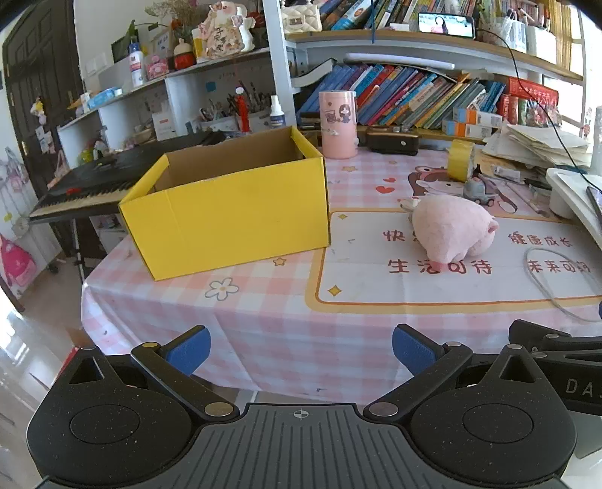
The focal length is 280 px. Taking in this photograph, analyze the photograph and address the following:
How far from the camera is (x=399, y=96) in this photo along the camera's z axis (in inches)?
26.51

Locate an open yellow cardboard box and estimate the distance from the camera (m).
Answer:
(230, 205), 0.291 m

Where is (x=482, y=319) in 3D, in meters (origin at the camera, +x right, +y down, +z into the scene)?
(0.180, 0.060, 0.236)

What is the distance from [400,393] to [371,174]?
52.9 cm

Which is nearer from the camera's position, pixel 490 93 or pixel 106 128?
pixel 490 93

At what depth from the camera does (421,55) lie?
0.642 m

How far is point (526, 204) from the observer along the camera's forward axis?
40.5 cm

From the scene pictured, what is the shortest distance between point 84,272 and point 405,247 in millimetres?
1406

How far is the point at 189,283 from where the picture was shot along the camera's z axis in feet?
1.068

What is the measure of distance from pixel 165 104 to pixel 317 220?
3.070 ft

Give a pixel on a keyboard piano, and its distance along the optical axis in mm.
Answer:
(87, 184), 770 mm

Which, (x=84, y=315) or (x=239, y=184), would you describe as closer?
(x=239, y=184)

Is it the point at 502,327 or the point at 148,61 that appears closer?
the point at 502,327

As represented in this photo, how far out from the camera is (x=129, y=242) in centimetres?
43.3

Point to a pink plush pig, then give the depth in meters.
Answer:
(450, 228), 0.270 meters

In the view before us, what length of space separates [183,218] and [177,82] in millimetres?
810

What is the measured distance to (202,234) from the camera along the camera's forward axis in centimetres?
30.5

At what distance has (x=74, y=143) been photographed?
0.999 m

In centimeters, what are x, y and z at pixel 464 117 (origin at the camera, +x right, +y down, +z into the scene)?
(44.8, -39.4, 61.2)

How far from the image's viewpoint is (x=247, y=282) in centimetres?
32.0
